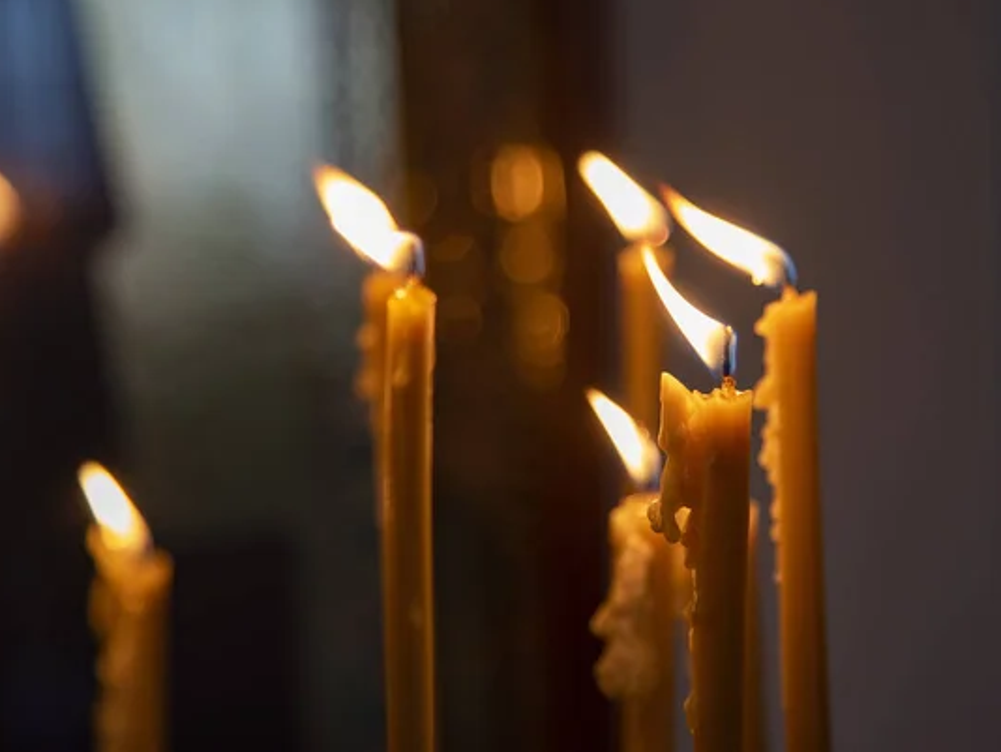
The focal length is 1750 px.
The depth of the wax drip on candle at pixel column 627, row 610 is 281 mm.
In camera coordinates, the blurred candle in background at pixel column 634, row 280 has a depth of 325 mm.
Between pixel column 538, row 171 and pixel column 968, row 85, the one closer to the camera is pixel column 968, row 85.
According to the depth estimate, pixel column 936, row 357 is 402 mm from the camera.
